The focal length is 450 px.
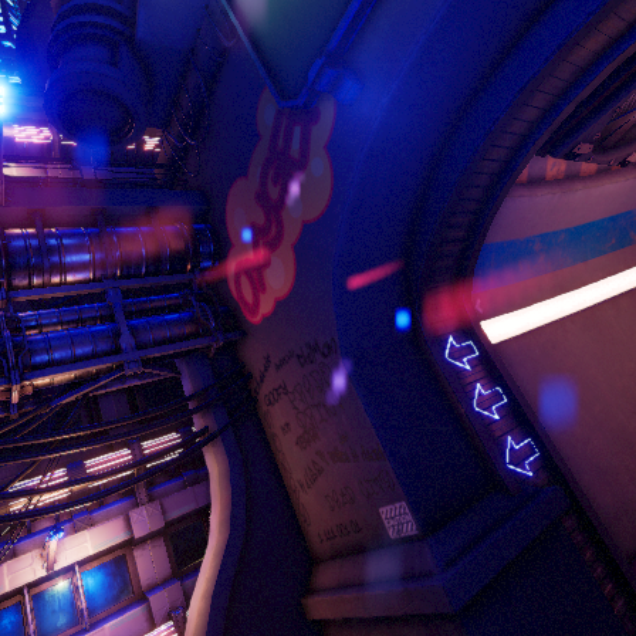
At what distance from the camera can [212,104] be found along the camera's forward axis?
44.0 feet

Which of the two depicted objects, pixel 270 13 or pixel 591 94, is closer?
pixel 270 13

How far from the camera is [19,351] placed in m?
10.7

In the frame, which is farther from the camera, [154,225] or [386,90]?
[154,225]

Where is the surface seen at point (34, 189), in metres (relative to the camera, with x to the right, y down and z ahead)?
(-7.52, -3.43, 11.69)

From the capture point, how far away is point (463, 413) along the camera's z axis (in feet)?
37.1

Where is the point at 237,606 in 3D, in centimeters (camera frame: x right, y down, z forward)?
(-188, 669, 1141)

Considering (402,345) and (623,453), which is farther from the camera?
(623,453)

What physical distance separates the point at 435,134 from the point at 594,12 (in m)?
3.44

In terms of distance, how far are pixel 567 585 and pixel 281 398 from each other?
747 centimetres

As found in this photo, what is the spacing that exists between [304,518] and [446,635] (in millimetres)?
4830

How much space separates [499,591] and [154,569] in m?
9.73

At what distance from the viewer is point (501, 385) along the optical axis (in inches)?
501

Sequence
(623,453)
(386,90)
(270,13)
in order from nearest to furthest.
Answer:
1. (386,90)
2. (270,13)
3. (623,453)

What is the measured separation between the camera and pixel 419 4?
7.33 metres

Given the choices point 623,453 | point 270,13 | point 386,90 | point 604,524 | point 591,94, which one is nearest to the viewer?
point 386,90

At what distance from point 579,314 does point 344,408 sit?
1116cm

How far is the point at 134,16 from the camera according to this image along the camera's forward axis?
1292cm

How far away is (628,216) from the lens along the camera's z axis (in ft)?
59.6

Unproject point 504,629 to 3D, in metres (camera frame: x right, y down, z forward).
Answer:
(3.33, 5.50, 8.78)

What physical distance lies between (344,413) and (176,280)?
646 centimetres

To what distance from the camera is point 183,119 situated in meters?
14.3

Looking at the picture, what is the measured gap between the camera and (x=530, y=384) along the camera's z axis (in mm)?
14264
